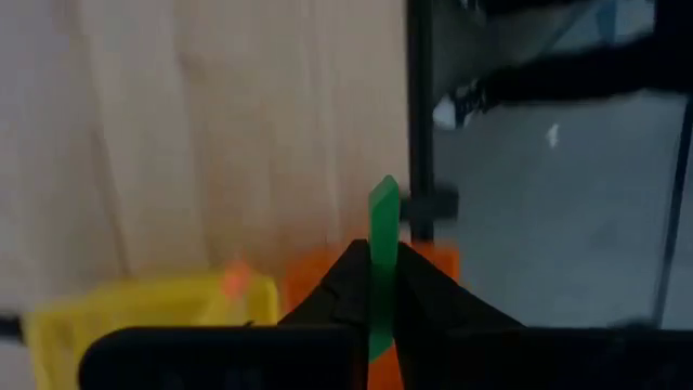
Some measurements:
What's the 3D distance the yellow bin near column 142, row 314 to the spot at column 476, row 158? 121.8 cm
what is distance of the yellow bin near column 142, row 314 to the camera 18.2 cm
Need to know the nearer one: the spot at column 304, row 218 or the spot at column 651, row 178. the spot at column 304, row 218
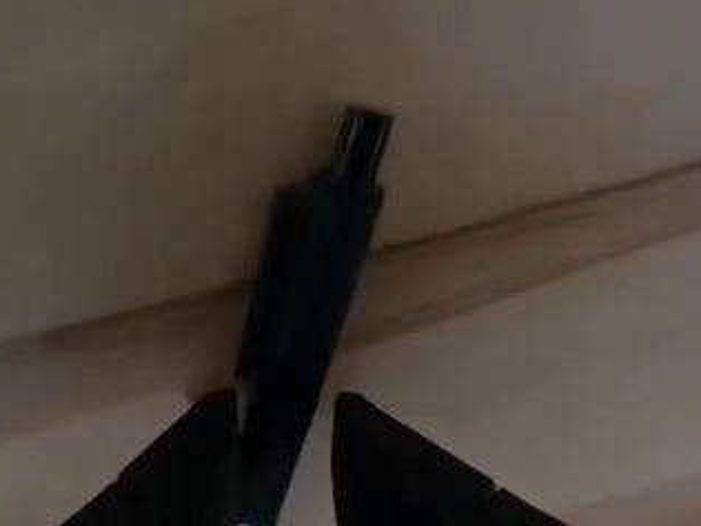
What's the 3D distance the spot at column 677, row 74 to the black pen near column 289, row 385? 6.6 cm
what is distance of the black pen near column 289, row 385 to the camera 10.0 cm
